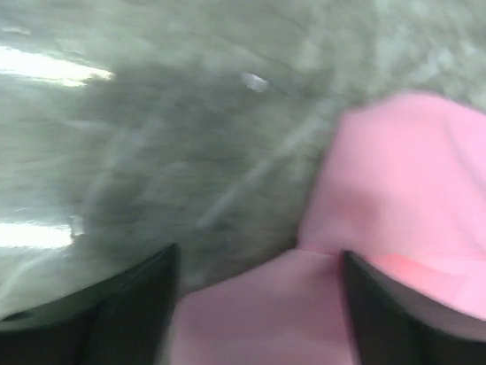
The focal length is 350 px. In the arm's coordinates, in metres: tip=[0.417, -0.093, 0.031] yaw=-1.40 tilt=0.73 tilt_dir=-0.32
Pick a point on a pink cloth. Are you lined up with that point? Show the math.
Pink cloth: at (431, 190)
Going straight down, the gripper lands at: (245, 242)
Error right in the picture ≈ 0.101 m
Error up in the picture ≈ 0.022 m
Picture right, in the arm's axes = (cos(yaw), sin(yaw)) = (cos(-1.40), sin(-1.40)) = (0.170, -0.985)
Picture up, in the arm's axes = (-sin(yaw), cos(yaw)) = (0.985, 0.170)
Move = error right · picture right + error up · picture up = 0.101 · (0.170, -0.985) + 0.022 · (0.985, 0.170) = (0.039, -0.096) m
New position = tip + move = (0.417, -0.093) + (0.039, -0.096) = (0.456, -0.189) m
Distance to move = √(0.039² + (-0.096)²) = 0.104 m
Lined up (within 0.02 m)? 0.104 ≥ 0.02, so no
